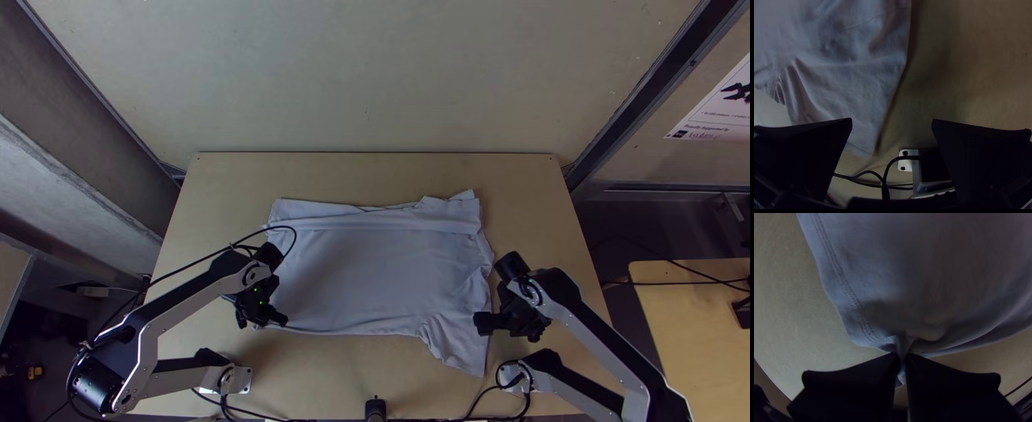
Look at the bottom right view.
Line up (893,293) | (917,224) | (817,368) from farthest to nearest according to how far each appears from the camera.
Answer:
(817,368), (893,293), (917,224)

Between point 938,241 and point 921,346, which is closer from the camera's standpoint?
point 938,241

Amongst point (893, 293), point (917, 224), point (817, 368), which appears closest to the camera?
point (917, 224)

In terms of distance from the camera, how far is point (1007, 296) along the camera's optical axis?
0.083m

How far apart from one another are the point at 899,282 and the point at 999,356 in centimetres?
14.3

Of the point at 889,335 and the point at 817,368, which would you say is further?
the point at 817,368

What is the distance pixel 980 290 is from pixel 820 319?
13.7cm

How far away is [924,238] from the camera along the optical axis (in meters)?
0.075

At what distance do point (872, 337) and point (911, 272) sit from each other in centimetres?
5.7

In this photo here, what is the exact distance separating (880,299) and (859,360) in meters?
0.066

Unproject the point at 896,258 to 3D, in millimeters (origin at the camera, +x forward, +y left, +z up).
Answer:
(83, -2, 39)

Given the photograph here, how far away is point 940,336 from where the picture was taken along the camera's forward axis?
10.4 centimetres

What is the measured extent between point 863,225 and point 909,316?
2.92 inches

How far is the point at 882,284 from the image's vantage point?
0.299ft

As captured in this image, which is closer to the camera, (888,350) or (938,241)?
(938,241)

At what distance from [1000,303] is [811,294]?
163 millimetres

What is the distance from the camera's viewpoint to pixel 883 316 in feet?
0.325

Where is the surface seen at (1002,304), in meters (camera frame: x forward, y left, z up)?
(0.086, -0.095, 0.012)

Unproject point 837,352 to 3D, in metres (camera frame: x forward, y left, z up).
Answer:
(0.121, 0.056, -0.034)

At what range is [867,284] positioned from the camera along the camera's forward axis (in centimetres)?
9.1

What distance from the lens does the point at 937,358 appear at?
0.117m

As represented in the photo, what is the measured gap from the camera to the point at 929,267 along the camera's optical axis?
0.275 ft

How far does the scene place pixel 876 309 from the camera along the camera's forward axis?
0.319ft
